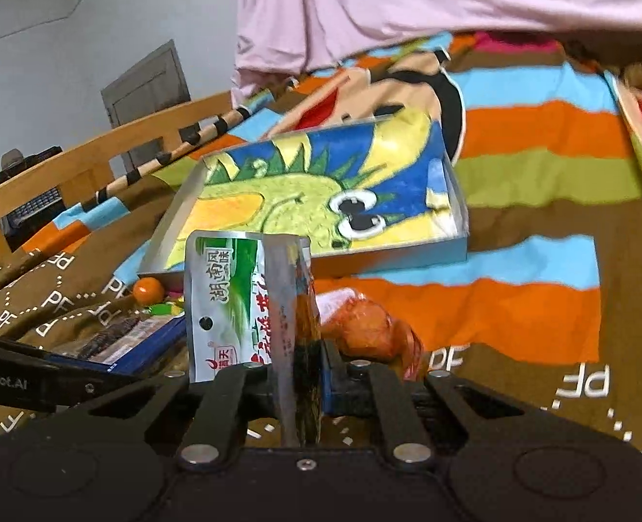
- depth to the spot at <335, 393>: 9.5 cm
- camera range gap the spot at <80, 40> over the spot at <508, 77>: 128.3 cm
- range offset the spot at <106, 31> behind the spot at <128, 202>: 106.3 cm
